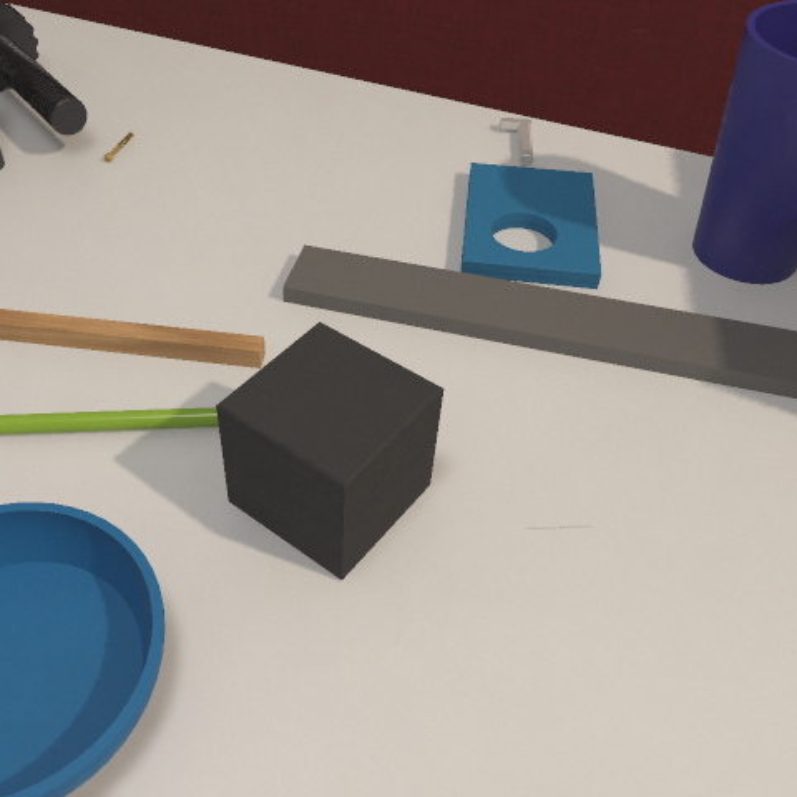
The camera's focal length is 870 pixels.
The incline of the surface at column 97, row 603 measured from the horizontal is 0 deg.
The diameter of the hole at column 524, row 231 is 3.0 centimeters.
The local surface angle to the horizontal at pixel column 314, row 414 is 0 deg.
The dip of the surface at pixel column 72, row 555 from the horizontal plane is 66 deg.
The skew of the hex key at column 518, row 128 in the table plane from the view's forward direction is 0 deg.
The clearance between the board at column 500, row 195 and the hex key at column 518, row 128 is 1.5 centimeters.
